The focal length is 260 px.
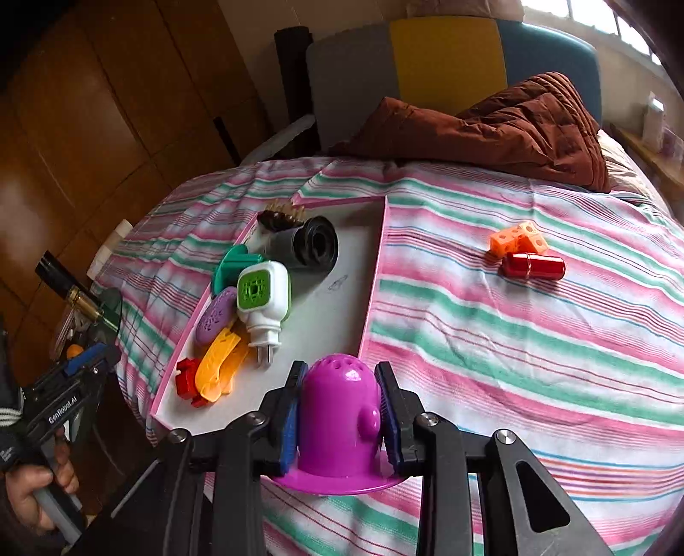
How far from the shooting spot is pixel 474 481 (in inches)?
4.34

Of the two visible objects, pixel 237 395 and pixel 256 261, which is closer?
pixel 237 395

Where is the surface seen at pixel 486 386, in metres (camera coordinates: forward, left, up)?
(0.171, -0.112, -0.067)

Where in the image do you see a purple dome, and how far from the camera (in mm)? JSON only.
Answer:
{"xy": [340, 410], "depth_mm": 83}

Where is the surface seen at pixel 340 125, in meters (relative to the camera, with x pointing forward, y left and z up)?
(0.897, 0.000, 0.702)

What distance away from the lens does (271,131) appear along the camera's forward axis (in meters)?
1.313

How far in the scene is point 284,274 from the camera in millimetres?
234

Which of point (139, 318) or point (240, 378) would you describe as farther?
point (139, 318)

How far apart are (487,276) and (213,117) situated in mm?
1375

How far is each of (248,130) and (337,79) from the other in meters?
0.650

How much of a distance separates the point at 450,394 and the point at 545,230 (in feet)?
0.791

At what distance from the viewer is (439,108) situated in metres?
0.676

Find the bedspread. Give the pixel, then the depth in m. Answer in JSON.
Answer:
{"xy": [513, 363], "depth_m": 0.175}

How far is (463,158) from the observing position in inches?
13.17

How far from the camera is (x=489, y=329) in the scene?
0.198 metres

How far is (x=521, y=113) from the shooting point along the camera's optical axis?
0.319 meters

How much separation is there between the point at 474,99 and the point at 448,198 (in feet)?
2.158

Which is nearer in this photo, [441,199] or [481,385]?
[481,385]

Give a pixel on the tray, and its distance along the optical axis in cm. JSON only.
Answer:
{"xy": [376, 265], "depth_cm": 22.5}

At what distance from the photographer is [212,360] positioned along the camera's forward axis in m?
0.215
